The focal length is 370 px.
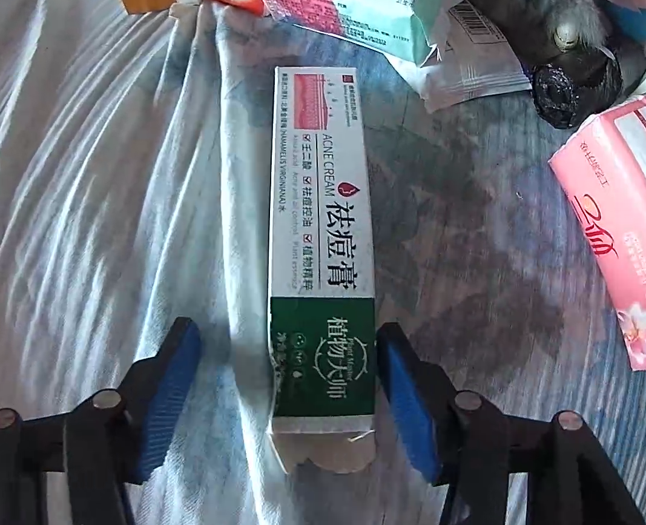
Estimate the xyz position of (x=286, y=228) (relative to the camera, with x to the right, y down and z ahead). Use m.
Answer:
(-0.012, -0.011, 0.122)

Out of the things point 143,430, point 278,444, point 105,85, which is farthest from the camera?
point 105,85

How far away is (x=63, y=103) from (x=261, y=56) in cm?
11.6

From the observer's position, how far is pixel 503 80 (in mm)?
172

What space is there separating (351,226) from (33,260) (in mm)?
143

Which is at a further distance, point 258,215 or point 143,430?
point 258,215

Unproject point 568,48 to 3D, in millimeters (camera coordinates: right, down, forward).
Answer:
(154, -122, 161)

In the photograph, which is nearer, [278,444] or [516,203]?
[278,444]

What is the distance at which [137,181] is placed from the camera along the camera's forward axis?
0.149 m

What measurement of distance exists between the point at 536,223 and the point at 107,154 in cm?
21.1

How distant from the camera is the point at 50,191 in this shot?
14.3 cm

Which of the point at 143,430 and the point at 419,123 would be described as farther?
the point at 419,123

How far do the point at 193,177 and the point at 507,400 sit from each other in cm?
16.6

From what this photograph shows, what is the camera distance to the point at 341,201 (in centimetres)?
12.5

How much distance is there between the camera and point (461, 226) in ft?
0.517

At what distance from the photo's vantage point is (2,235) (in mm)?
135

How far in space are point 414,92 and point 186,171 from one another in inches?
4.72

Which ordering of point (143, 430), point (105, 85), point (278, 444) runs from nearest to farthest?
point (143, 430) < point (278, 444) < point (105, 85)

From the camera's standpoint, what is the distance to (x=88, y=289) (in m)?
0.135

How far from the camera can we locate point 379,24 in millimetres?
137

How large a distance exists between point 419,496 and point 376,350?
0.071 m

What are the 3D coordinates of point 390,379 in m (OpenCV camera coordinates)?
(0.021, 0.035, 0.108)

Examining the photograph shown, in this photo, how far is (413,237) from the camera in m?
0.154
